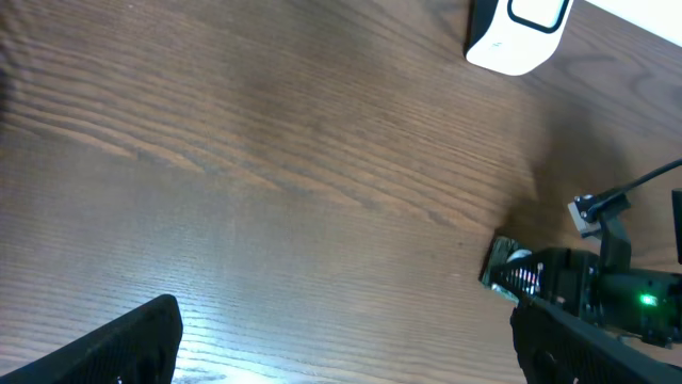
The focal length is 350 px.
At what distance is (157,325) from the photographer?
8.8 centimetres

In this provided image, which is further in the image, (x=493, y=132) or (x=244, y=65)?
(x=493, y=132)

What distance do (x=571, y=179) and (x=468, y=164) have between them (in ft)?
0.528

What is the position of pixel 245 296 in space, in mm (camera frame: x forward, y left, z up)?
(335, 96, -100)

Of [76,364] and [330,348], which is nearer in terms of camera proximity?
[76,364]

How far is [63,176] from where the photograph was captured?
29.8 centimetres

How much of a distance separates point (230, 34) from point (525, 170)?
0.378m

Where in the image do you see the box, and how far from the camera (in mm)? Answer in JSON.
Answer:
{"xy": [498, 259], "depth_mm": 402}

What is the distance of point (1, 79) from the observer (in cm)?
29.0

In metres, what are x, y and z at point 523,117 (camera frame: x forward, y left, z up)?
(0.439, -0.229, 0.096)

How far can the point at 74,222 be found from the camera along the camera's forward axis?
298 millimetres

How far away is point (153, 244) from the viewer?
315mm

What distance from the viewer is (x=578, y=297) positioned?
0.990ft

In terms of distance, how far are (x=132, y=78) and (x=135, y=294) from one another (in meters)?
0.198

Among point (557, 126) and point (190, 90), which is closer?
point (190, 90)

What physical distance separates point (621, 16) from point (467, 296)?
465 mm

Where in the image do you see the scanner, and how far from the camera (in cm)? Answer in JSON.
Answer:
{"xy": [518, 33], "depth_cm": 36.6}

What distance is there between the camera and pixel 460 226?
1.328 feet

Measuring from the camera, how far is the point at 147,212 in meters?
0.315
